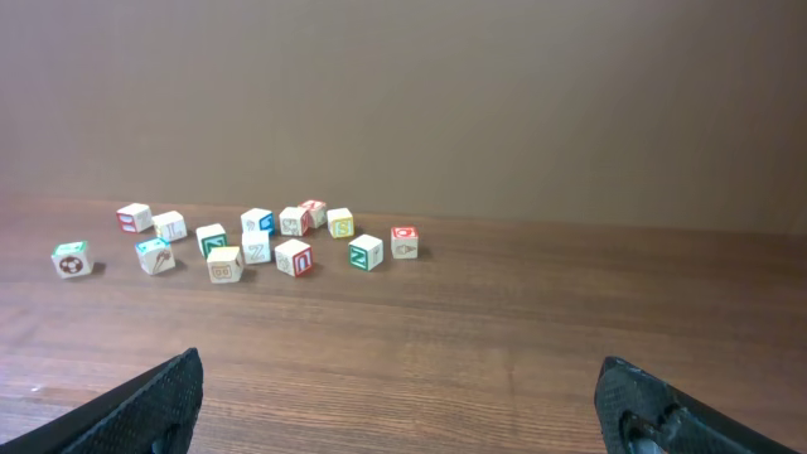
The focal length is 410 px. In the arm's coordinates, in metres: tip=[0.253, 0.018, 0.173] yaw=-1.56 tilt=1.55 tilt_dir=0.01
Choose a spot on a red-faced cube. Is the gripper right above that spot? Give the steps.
Red-faced cube: at (404, 242)
Spot straight below the gripper: below the picture
Gap right in the picture ~ 0.007 m
Gap up in the picture ~ 0.377 m
Picture right, in the arm's axes = (cos(yaw), sin(yaw)) = (cos(-1.56), sin(-1.56)) = (0.011, -1.000)
Picture up, in the arm's axes = (-sin(yaw), cos(yaw)) = (1.000, 0.011)
Move = gap right * picture right + gap up * picture up = 0.007 * (0.011, -1.000) + 0.377 * (1.000, 0.011) = (0.377, -0.003) m
New position = tip + move = (0.253, 0.018) + (0.377, -0.003) = (0.630, 0.015) m
Length of the move = sqrt(0.377**2 + (-0.003)**2) = 0.377 m
Lined up (within 0.02 m)? 0.377 >= 0.02, so no
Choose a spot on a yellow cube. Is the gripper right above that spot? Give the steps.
Yellow cube: at (226, 264)
Spot straight below the gripper: below the picture
Gap right in the picture ~ -0.189 m
Gap up in the picture ~ 0.316 m
Picture right, in the arm's axes = (cos(yaw), sin(yaw)) = (cos(-1.56), sin(-1.56)) = (0.011, -1.000)
Picture up, in the arm's axes = (-sin(yaw), cos(yaw)) = (1.000, 0.011)
Move = gap right * picture right + gap up * picture up = -0.189 * (0.011, -1.000) + 0.316 * (1.000, 0.011) = (0.314, 0.192) m
New position = tip + move = (0.253, 0.018) + (0.314, 0.192) = (0.567, 0.210) m
Length of the move = sqrt(0.314**2 + 0.192**2) = 0.368 m
Lined up (within 0.02 m)? 0.368 >= 0.02, so no
